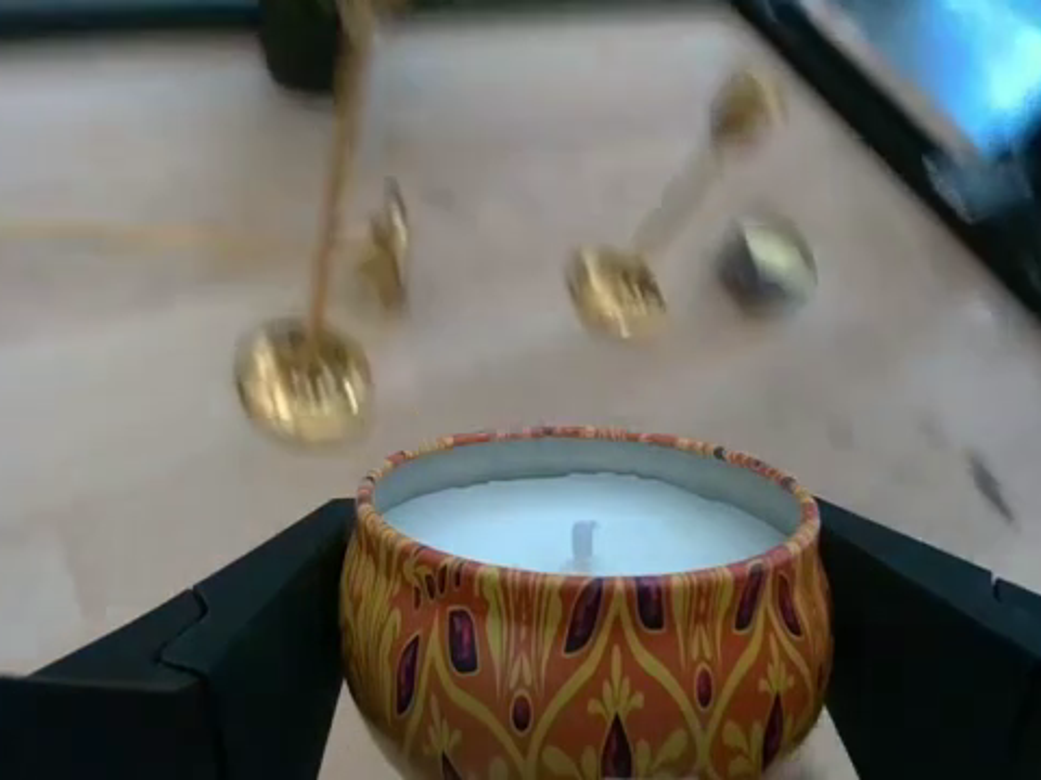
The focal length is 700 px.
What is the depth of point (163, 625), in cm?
6.7
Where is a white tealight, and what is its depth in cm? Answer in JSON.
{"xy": [582, 523], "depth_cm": 9.8}
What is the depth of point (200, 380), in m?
0.360
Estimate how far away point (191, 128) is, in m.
0.452
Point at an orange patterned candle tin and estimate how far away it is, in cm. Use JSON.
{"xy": [586, 592], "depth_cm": 6.5}
